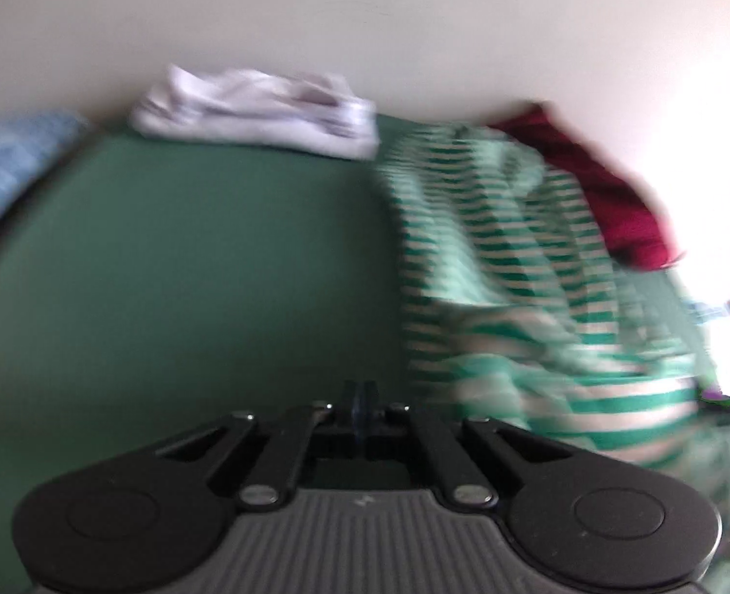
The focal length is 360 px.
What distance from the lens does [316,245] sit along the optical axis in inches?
8.82

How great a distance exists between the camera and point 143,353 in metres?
0.147

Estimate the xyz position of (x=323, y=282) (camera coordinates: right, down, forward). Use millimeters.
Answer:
(-24, -8, 204)

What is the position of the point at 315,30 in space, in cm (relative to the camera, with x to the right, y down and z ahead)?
(-6.3, -34.0, 36.6)

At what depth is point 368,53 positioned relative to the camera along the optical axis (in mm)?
397

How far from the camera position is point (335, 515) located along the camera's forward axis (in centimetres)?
5.4

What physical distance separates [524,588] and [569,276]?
0.264 meters

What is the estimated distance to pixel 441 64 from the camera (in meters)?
0.410

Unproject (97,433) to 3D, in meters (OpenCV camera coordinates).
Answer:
(-0.115, 0.057, 0.115)

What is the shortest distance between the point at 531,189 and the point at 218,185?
294mm

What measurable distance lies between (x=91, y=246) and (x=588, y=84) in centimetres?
63.9

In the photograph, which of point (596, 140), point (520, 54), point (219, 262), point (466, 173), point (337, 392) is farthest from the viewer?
point (596, 140)

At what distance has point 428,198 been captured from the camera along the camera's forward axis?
284 mm

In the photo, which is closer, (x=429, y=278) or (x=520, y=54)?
(x=429, y=278)

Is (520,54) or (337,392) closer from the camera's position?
(337,392)

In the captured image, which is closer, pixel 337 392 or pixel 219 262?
pixel 337 392

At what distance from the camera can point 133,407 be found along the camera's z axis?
128mm

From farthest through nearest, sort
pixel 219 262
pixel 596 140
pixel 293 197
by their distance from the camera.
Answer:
pixel 596 140 > pixel 293 197 > pixel 219 262

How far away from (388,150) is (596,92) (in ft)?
1.262

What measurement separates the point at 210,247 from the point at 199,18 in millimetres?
371

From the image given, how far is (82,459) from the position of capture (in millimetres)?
105

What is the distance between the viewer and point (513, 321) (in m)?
0.172

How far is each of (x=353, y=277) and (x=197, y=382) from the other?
0.107 meters
